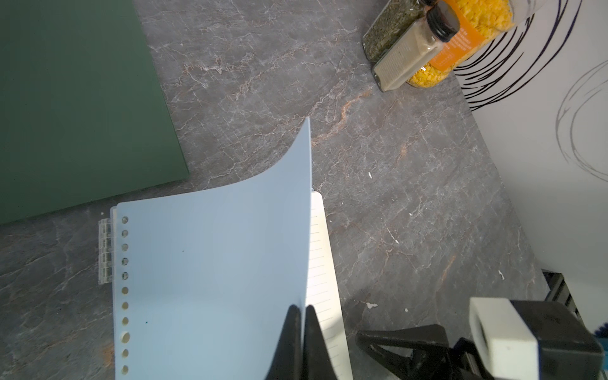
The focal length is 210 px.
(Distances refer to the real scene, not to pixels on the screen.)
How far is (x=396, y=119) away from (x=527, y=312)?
10.91 inches

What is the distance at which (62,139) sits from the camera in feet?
0.535

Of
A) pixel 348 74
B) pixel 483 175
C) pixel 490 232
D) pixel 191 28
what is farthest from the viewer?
pixel 483 175

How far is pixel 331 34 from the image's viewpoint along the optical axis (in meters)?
0.320

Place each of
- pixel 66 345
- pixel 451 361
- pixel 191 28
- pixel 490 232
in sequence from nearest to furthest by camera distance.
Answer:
1. pixel 66 345
2. pixel 451 361
3. pixel 191 28
4. pixel 490 232

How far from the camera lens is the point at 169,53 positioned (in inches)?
8.39

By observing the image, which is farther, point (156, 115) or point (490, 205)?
point (490, 205)

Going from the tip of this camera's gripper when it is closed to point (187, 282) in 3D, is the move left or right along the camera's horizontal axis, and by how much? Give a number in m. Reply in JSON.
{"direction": "left", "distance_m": 0.093}

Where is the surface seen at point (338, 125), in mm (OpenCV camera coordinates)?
(48, -83, 285)

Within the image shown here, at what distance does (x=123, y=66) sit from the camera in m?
0.192

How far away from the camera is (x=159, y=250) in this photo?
17.1 centimetres

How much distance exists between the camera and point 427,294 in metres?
0.285

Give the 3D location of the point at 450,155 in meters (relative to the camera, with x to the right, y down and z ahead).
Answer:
(0.265, -0.061, 0.381)

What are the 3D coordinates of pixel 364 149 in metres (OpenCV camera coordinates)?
(0.086, -0.055, 0.296)

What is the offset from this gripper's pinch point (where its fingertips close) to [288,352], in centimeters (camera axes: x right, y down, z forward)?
(-0.4, -0.3, -2.9)

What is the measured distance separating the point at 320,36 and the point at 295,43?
4.9 centimetres

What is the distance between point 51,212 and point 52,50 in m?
0.125

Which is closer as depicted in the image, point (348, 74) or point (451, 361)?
point (451, 361)

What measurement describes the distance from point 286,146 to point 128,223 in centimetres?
15.9

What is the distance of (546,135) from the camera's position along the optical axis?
0.413 m

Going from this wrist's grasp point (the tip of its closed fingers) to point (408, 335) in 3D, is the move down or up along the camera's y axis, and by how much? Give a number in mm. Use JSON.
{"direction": "down", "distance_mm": 73}

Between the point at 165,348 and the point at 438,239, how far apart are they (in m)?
0.348

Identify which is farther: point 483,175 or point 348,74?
point 483,175

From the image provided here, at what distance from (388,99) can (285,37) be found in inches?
7.06

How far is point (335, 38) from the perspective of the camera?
32.2cm

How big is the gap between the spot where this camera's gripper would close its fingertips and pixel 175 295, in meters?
0.126

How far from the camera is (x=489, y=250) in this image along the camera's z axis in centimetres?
36.6
